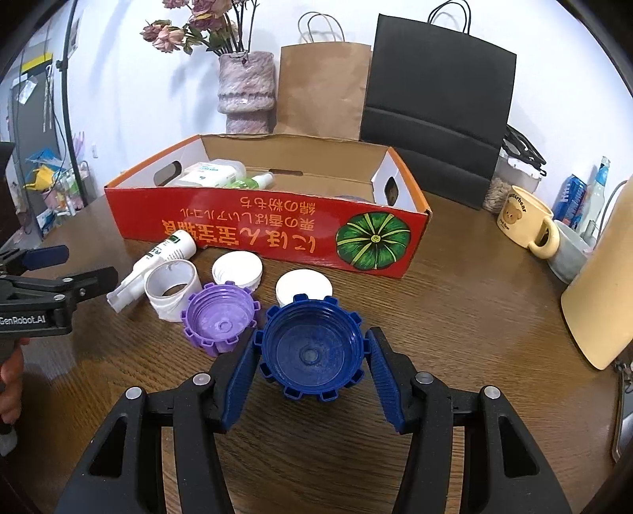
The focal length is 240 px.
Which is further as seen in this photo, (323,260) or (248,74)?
(248,74)

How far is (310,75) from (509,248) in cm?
48.2

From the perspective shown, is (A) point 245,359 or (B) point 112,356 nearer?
(A) point 245,359

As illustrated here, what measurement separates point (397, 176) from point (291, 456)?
287 millimetres

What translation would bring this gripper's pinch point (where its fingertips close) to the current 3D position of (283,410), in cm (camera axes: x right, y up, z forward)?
(-1.8, -4.6, -0.6)

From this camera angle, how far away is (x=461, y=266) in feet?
0.77

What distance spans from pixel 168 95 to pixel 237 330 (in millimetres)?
860

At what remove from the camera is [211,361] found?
14.1 cm

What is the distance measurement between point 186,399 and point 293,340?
0.06 metres

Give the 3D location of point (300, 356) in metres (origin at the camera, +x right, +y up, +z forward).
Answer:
(-0.006, -0.043, 0.112)

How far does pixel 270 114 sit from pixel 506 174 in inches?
20.35

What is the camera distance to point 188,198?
179 mm

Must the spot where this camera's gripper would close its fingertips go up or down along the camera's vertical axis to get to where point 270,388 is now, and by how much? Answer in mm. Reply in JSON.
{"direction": "down", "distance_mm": 36}

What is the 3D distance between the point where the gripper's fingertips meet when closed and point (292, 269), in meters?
0.09

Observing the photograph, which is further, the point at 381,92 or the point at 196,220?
the point at 381,92

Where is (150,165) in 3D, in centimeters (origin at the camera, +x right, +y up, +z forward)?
(-21.5, 13.6, 24.7)

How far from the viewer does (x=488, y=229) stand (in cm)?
31.4

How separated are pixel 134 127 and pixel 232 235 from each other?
0.99 m

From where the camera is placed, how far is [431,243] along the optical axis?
0.859ft

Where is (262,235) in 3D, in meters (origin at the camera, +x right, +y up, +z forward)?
(-0.042, 0.027, 0.198)

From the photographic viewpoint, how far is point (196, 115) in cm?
57.7

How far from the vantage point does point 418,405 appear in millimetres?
64

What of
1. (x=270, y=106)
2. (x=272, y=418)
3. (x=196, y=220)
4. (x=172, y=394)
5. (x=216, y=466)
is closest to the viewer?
(x=216, y=466)

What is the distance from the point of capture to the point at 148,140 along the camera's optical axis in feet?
2.29

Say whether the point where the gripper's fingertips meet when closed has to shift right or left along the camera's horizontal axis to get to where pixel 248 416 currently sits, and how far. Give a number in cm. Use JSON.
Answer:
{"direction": "left", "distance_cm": 3.8}

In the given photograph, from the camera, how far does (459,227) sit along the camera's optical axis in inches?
11.87

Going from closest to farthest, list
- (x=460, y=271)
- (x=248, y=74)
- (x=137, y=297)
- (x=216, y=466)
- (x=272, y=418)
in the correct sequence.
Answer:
1. (x=216, y=466)
2. (x=272, y=418)
3. (x=137, y=297)
4. (x=460, y=271)
5. (x=248, y=74)
